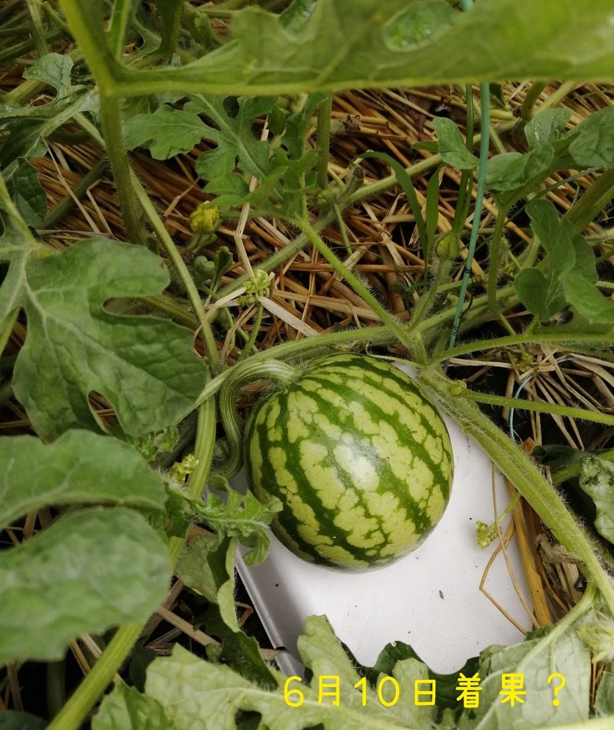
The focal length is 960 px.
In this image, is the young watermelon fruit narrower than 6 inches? yes
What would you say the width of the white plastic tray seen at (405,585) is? I'd put it at 5.6 inches.
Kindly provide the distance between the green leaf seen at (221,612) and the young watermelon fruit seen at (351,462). About 3.8 inches, straight-line.
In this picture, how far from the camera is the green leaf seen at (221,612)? Maybe 16.4 inches.
